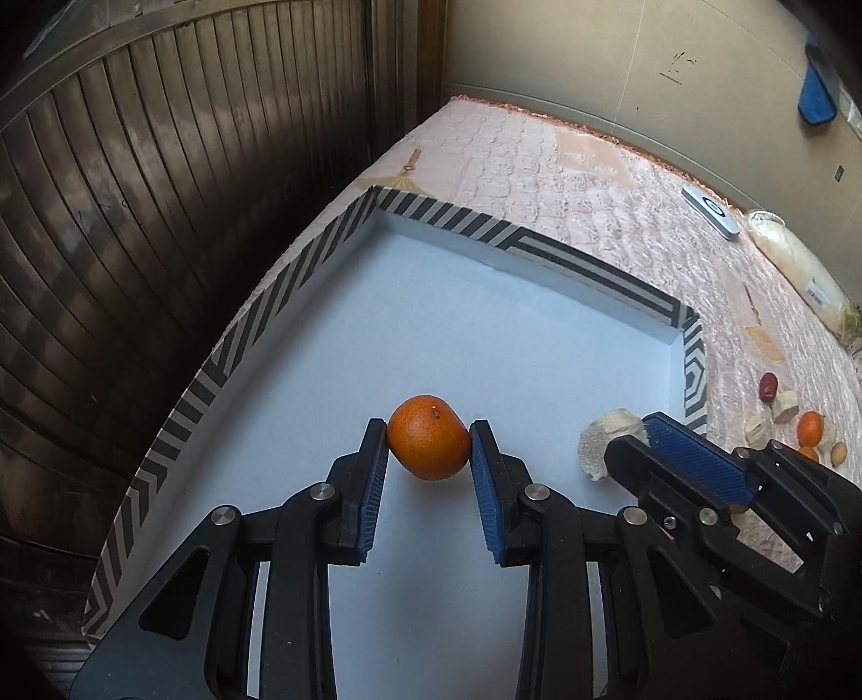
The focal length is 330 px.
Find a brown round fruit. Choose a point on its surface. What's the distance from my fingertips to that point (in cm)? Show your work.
Where the fingertips would meet: at (425, 438), depth ≈ 13.1 cm
Brown round fruit: at (426, 436), depth ≈ 10.6 cm
Forward = object depth - fingertip depth = 10.6 - 13.1 = -2.5 cm
Right of the fingertips ≈ 0.0 cm
Down from the fingertips ≈ -0.7 cm
Distance = sqrt(forward^2 + right^2 + down^2) = sqrt((-2.5)^2 + 0.0^2 + (-0.7)^2) = 2.6 cm
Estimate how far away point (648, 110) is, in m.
0.424
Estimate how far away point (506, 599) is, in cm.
11.0
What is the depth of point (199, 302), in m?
0.267
